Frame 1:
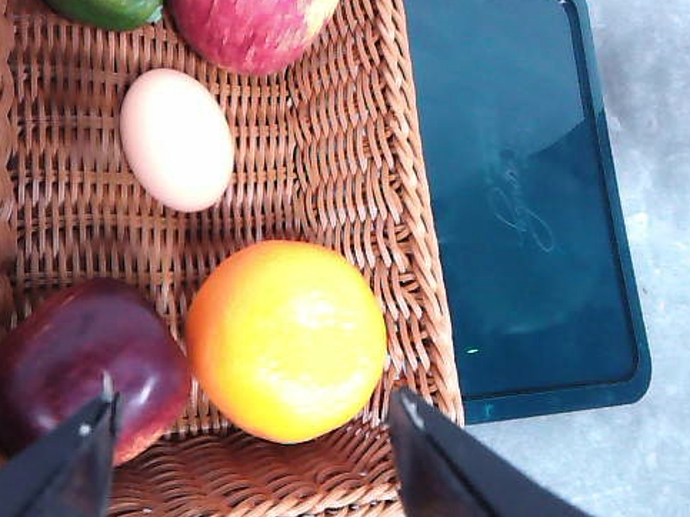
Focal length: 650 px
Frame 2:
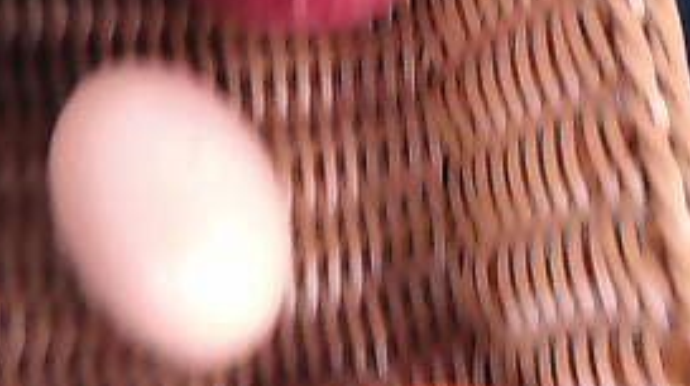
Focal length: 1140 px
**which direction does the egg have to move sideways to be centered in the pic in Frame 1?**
right

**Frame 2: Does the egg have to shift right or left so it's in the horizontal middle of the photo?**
right

